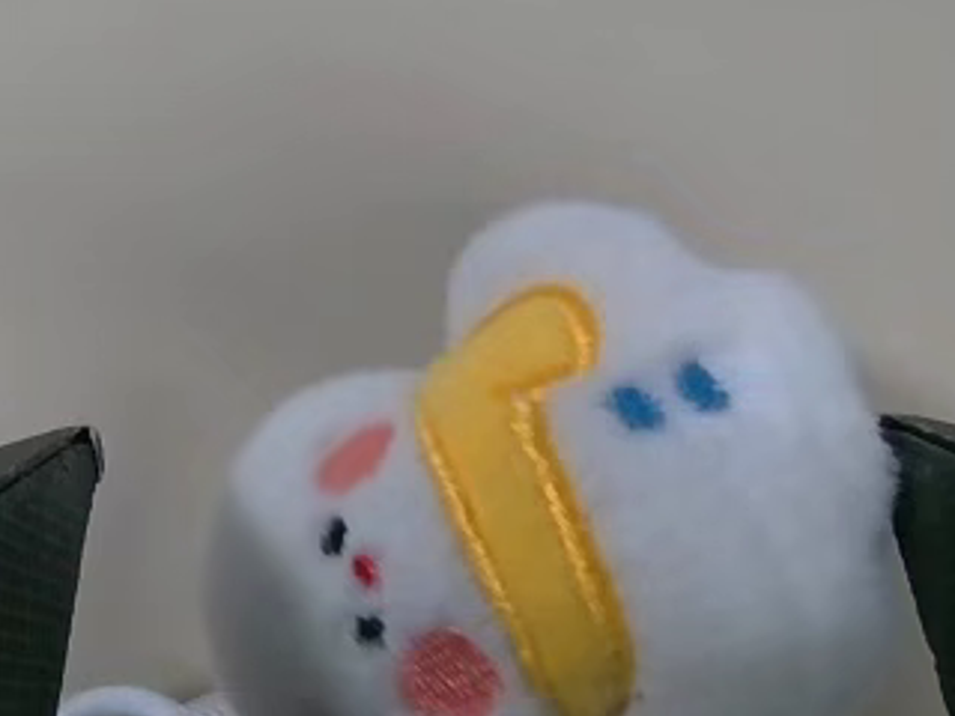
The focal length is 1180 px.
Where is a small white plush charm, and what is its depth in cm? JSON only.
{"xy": [559, 529], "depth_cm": 9.0}
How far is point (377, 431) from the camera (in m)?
0.101
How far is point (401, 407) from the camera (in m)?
0.102
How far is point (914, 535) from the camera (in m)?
0.091
